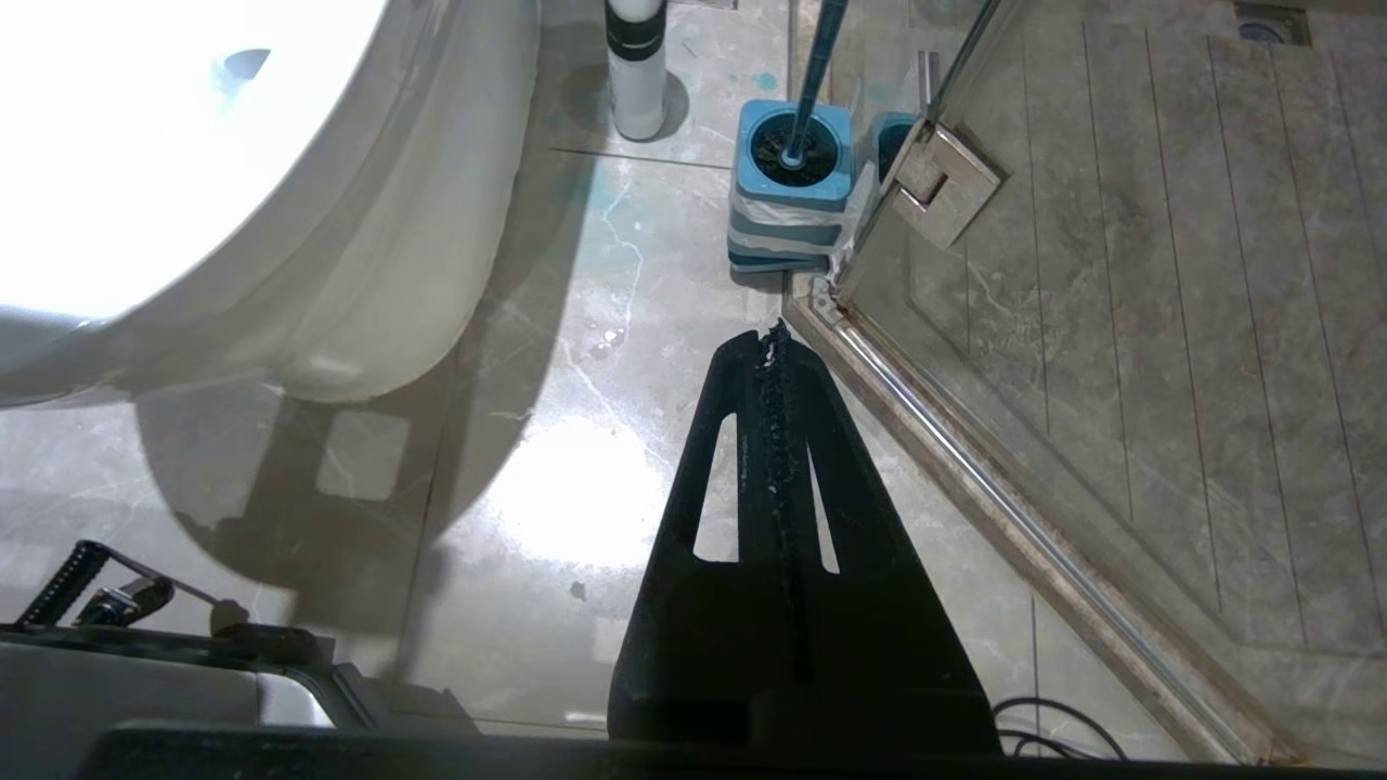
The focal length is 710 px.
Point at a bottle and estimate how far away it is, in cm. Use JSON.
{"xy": [635, 66], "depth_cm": 69.5}
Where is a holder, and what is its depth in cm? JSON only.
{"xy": [790, 163], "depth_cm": 60.3}
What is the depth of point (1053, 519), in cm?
62.5
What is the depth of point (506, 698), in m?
0.612
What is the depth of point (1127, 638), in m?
0.605
